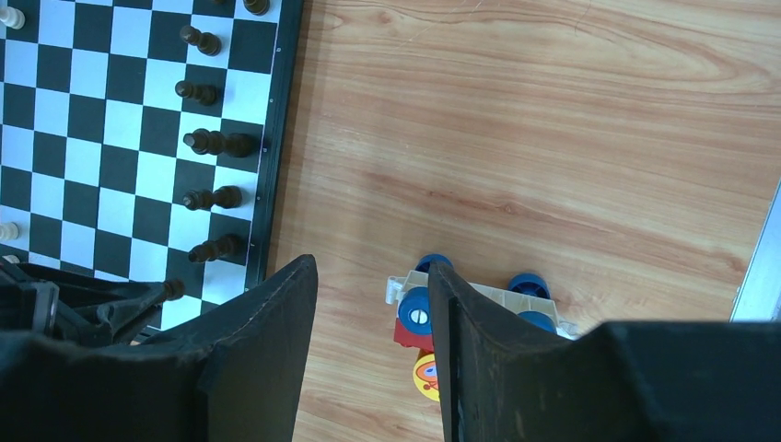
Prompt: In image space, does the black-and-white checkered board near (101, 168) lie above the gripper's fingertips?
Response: Yes.

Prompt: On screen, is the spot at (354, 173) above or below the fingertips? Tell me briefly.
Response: In the camera image, the spot at (354, 173) is above the fingertips.

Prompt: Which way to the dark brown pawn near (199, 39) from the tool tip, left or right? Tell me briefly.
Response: left

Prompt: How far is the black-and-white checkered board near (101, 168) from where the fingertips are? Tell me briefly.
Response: Around 0.291 meters, I'd say.

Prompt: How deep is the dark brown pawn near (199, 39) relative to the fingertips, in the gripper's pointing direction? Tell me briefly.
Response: 0.185 meters forward.

